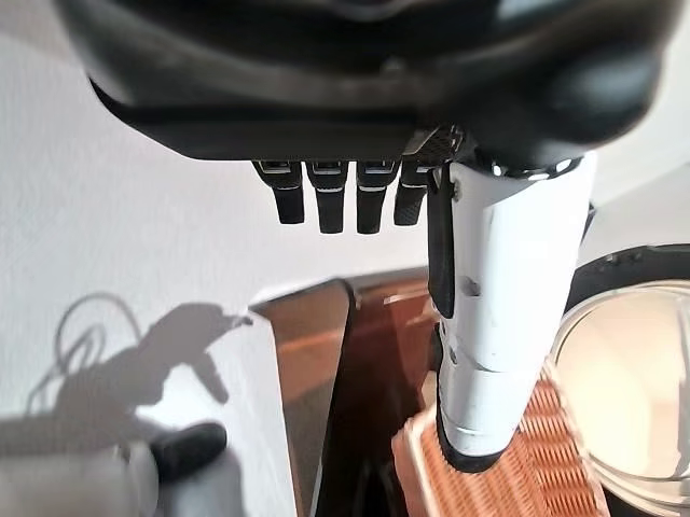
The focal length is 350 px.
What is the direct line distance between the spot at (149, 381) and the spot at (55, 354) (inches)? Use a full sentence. The direct distance between the spot at (149, 381) and the spot at (55, 354) works out to 5.0 inches.
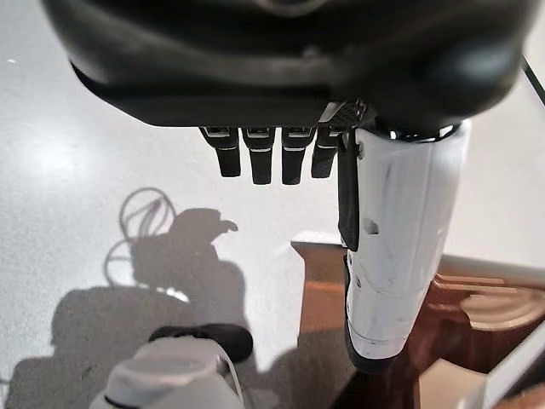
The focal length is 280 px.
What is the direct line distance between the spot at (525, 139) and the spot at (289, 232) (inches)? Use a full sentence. The direct distance between the spot at (525, 139) and the spot at (289, 232) works out to 43.3 inches.
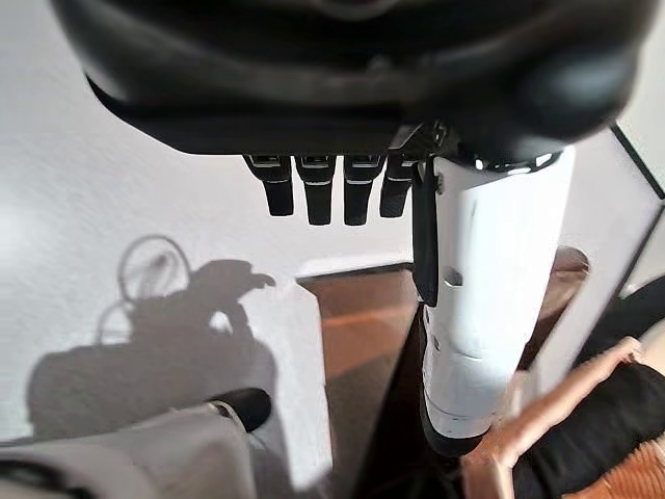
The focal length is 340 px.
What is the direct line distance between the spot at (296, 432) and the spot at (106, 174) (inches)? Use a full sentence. The direct distance between the spot at (296, 432) and the spot at (106, 174) works out to 20.0 inches.
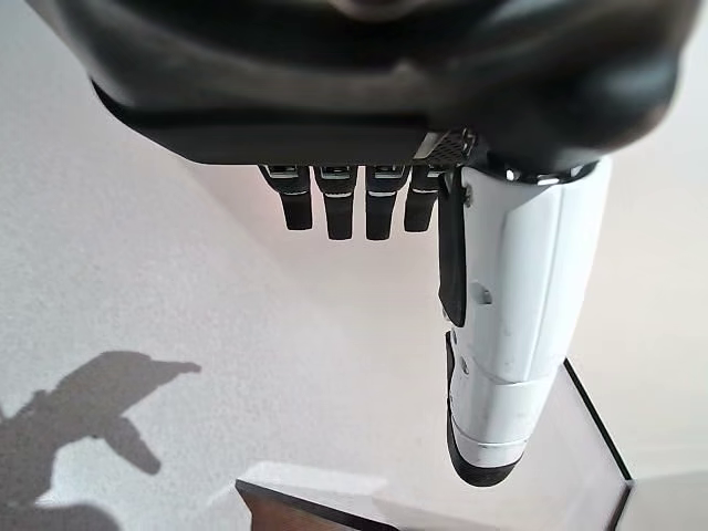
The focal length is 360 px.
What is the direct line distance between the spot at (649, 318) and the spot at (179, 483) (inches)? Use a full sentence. The direct distance between the spot at (649, 318) and the spot at (179, 483) works out to 56.4 inches.
